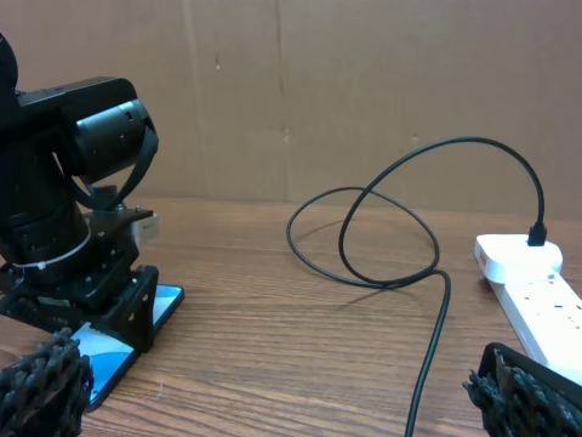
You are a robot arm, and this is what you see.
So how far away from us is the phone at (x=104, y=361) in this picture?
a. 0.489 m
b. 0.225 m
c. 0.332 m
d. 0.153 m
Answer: c
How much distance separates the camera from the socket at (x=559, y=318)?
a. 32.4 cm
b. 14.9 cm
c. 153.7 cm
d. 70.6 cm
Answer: a
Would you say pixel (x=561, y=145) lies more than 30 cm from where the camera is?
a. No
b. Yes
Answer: b
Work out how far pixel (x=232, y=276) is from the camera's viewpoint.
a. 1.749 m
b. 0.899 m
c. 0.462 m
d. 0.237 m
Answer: c
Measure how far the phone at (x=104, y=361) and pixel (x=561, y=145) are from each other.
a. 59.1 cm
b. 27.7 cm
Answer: a
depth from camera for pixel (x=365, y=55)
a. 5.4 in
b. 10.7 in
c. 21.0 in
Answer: c
